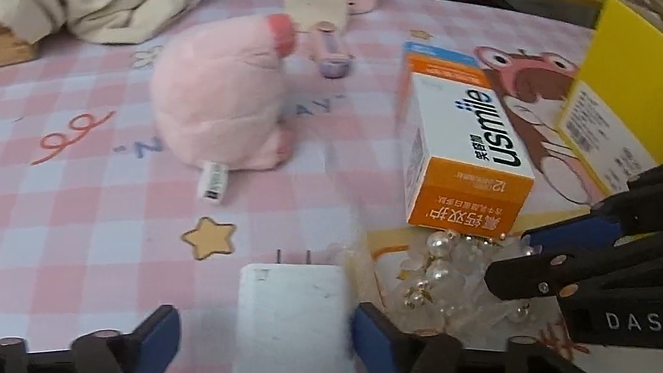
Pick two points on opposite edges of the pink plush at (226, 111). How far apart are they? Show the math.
Actual size ≈ 7.8 cm
Opposite edges: (219, 20), (232, 171)
Size in pixels = √((232 - 219)² + (171 - 20)²) = 152 px
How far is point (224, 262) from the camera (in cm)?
20.8
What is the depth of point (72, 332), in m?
0.18
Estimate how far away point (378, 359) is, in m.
0.11
